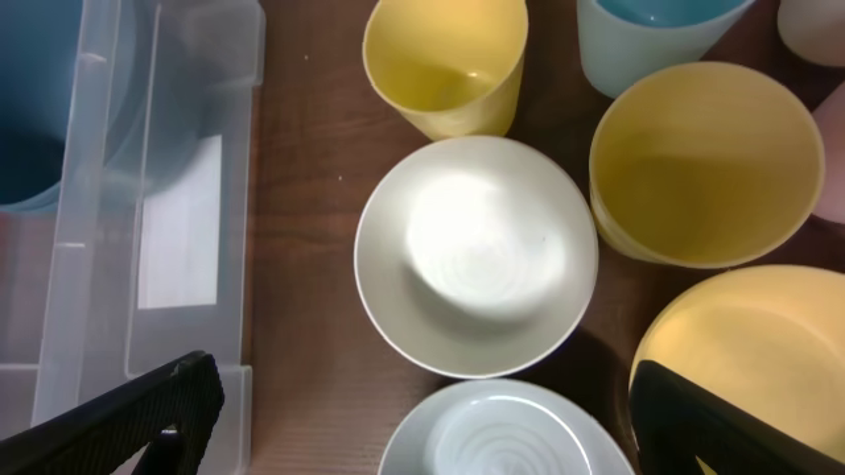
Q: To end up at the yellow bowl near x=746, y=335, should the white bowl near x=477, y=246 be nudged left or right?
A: right
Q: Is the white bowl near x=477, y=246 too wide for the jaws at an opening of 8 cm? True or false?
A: True.
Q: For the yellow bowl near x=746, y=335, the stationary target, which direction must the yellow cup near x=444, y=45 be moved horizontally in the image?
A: right
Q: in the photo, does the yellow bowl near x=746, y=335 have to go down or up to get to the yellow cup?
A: up
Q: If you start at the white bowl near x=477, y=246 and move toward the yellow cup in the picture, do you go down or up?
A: up
